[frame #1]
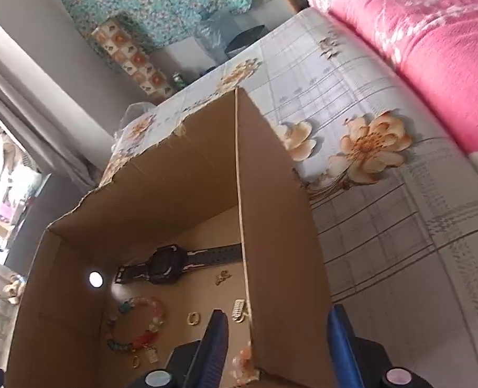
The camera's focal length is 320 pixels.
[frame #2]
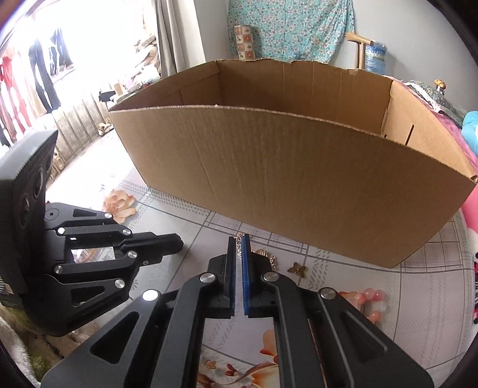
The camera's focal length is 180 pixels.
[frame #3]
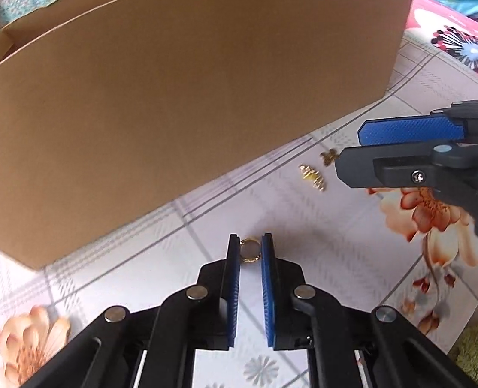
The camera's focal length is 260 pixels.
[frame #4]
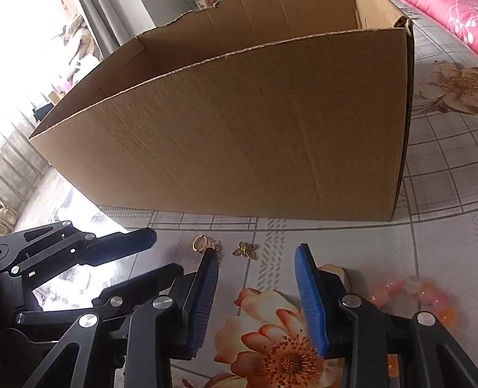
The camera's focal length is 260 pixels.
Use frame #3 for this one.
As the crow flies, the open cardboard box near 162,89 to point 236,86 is 3.4 centimetres.
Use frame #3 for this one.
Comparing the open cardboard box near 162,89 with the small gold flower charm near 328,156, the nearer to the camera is the open cardboard box.
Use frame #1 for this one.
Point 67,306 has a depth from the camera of 33.2 centimetres.
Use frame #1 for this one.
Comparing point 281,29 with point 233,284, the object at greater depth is point 281,29.
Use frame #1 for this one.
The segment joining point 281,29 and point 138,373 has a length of 66.5 centimetres.
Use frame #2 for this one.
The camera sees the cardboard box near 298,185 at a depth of 9.8 centimetres.
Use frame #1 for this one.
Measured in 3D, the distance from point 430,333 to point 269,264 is 10.4 centimetres.
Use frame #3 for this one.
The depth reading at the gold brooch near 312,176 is 15.3 centimetres.
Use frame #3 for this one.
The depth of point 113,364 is 5.2 centimetres.
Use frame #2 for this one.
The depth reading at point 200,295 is 6.8 centimetres.
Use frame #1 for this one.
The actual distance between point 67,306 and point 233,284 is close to 21.7 centimetres.
